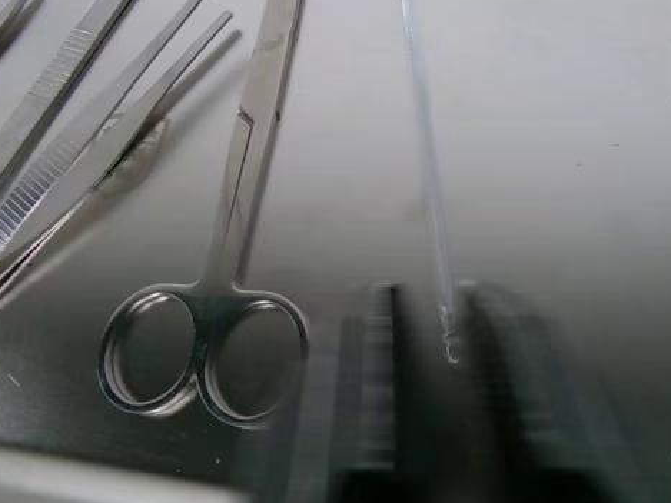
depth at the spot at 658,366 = 9.1 centimetres
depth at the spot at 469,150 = 11.7 centimetres
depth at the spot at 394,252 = 11.0 centimetres
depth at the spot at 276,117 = 13.4 centimetres
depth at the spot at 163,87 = 14.7 centimetres
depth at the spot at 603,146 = 11.1 centimetres
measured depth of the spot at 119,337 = 11.5 centimetres
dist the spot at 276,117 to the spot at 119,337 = 6.0 centimetres
